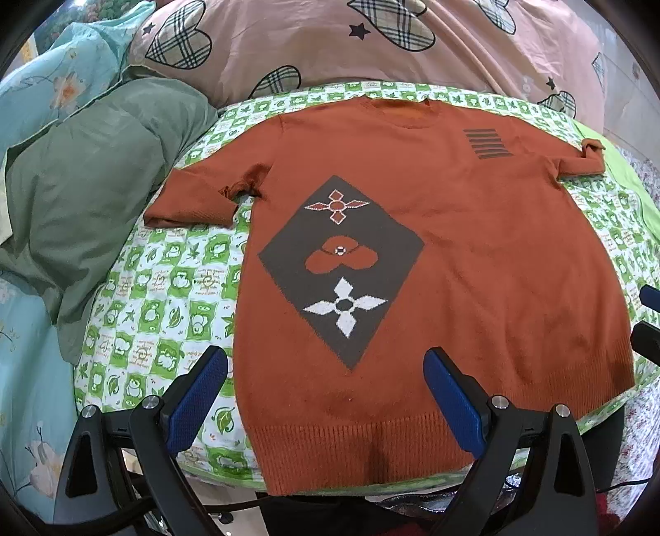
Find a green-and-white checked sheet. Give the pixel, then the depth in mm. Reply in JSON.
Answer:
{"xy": [165, 289], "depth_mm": 279}

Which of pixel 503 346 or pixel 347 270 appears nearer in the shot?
pixel 503 346

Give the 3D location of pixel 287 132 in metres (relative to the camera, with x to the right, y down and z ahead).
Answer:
(-0.070, -0.266, 0.412)

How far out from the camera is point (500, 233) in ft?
0.813

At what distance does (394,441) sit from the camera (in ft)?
0.522

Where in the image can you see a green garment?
(91, 198)

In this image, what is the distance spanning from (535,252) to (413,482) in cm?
26.9

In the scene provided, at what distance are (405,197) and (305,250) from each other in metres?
0.144

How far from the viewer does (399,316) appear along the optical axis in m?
0.218

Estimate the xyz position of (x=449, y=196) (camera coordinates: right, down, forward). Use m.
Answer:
(0.161, -0.105, 0.292)

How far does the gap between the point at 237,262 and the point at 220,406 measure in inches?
6.36

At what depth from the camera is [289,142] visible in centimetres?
39.7

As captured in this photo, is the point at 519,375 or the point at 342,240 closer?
the point at 519,375

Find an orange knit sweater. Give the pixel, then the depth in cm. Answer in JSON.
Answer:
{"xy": [474, 248], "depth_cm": 24.5}

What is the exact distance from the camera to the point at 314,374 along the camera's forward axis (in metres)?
0.199

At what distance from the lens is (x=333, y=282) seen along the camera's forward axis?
24.8 centimetres

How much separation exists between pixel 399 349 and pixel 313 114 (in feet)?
1.480

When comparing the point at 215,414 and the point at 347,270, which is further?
the point at 347,270

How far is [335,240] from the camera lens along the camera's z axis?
27.8 centimetres

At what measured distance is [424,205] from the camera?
289 mm
